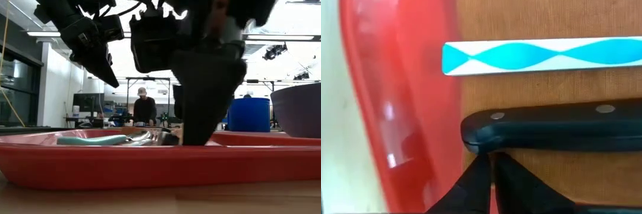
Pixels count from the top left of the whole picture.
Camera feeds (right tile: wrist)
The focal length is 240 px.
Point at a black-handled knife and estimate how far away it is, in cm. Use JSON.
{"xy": [581, 128], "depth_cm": 8.2}
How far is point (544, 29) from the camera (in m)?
0.094
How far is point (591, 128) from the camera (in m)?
0.081
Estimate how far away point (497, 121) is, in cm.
9.3
